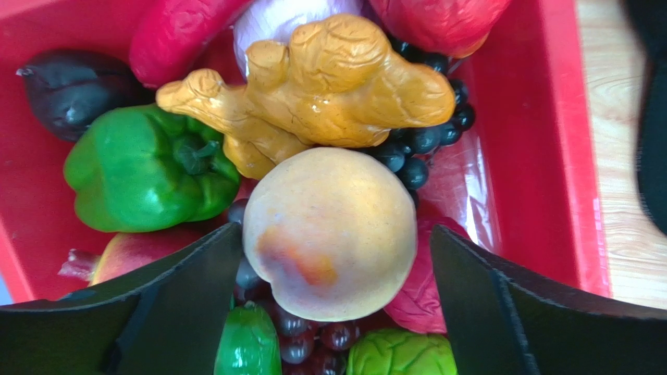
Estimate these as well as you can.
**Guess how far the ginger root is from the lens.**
12.6 cm

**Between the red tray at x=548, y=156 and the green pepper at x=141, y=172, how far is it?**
19.0 cm

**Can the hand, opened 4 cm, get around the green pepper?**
No

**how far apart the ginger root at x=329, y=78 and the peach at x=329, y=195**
4.4 cm

